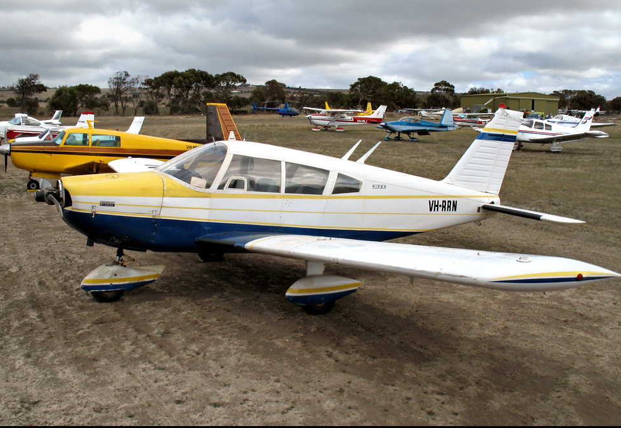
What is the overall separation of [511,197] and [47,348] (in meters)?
11.1

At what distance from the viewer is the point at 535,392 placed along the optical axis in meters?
3.71

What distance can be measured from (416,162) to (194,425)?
51.8 ft

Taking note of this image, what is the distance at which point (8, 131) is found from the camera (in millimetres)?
21307

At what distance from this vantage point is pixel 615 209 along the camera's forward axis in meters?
10.5

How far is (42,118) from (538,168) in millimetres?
53237

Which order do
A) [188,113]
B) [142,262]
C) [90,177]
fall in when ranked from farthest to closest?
[188,113]
[142,262]
[90,177]

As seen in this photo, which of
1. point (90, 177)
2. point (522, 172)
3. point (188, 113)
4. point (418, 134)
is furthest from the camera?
point (188, 113)

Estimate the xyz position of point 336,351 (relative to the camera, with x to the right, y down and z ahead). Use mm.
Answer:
(267, 1391, 4254)

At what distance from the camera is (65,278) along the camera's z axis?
5.87 m

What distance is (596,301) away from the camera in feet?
18.3

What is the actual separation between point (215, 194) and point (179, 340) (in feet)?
5.84

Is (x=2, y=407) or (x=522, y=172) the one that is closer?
(x=2, y=407)

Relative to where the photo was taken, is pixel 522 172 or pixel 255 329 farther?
pixel 522 172

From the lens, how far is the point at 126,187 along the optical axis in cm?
501

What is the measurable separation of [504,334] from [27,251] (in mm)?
7162

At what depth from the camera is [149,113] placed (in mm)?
64438

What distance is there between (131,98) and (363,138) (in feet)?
185

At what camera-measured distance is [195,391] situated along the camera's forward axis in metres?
3.50

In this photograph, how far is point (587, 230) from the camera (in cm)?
885

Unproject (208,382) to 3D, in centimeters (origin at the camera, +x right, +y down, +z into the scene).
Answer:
(-88, 144, 362)

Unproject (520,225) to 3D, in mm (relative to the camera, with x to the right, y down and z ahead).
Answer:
(4665, 249, 9260)

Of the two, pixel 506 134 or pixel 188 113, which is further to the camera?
pixel 188 113
